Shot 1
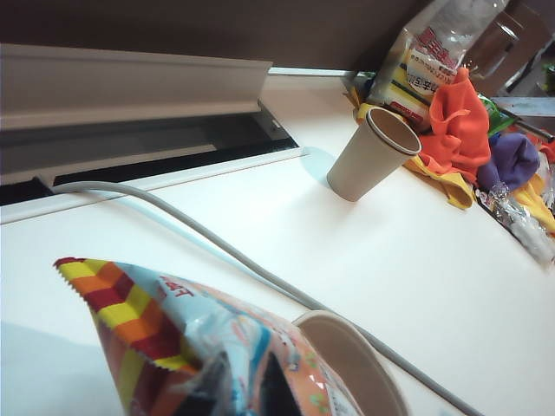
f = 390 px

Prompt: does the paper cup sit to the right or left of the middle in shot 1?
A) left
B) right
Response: B) right

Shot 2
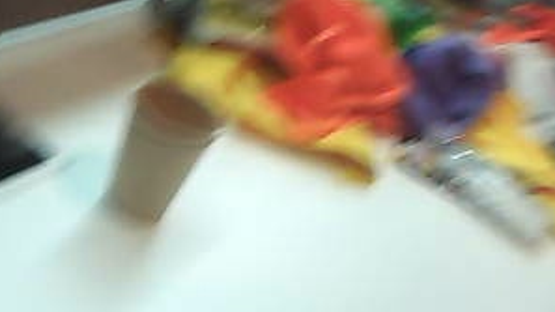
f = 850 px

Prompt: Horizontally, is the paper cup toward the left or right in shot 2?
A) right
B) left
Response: B) left

